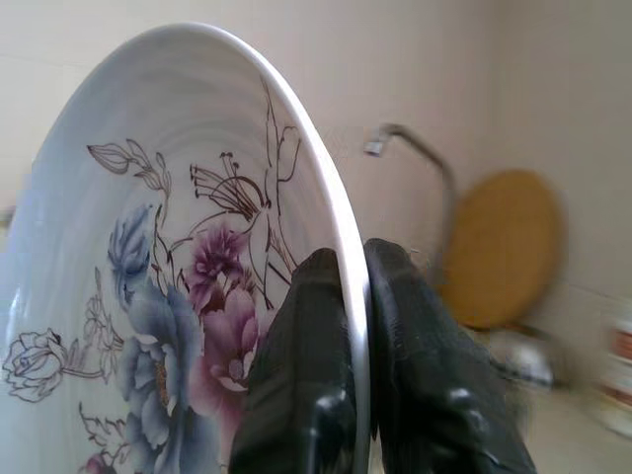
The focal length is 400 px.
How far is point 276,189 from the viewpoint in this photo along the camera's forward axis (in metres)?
0.118

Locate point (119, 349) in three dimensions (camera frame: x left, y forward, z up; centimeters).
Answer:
(7.9, 16.2, -4.7)

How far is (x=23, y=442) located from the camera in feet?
0.537

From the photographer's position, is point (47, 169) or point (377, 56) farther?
point (377, 56)

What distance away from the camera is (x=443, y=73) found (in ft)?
2.720

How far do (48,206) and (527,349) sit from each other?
0.543 m

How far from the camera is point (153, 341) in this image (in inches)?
5.90

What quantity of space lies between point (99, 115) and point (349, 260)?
141 mm

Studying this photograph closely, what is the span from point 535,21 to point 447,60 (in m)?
0.165

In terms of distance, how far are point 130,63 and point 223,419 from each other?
125 millimetres

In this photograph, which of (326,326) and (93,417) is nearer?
(326,326)

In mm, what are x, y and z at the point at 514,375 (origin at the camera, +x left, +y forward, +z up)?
(-253, 503, -182)

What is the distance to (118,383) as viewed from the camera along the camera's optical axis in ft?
0.517

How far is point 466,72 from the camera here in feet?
2.747

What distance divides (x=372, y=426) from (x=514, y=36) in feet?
3.025

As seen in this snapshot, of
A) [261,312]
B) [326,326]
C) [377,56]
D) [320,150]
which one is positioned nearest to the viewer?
[326,326]

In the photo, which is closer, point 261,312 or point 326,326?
point 326,326

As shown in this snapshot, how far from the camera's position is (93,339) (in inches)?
6.74

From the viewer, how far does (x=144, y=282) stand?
159 millimetres

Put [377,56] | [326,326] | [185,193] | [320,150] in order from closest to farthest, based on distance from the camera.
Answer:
[326,326] → [320,150] → [185,193] → [377,56]

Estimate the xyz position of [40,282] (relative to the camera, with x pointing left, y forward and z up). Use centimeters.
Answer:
(12.4, 18.1, -2.3)

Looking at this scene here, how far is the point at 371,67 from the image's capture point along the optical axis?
804 millimetres

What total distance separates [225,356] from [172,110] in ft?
0.297
